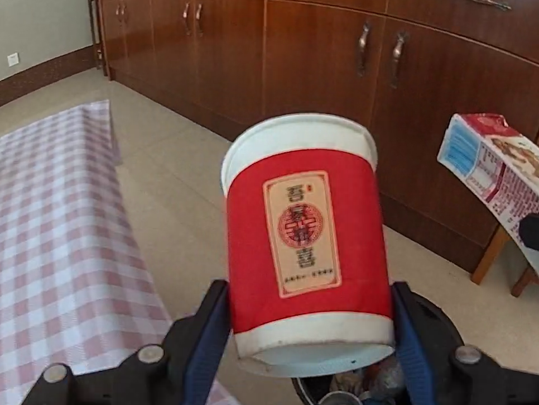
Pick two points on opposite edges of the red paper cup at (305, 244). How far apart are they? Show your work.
Real span ≈ 5.2 cm
Edge pixels: (229, 253), (382, 237)
Apparent span = √((382 − 229)² + (253 − 237)²) = 154 px
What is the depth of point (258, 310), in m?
0.097
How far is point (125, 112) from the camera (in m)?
1.504
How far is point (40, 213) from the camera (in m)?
0.262
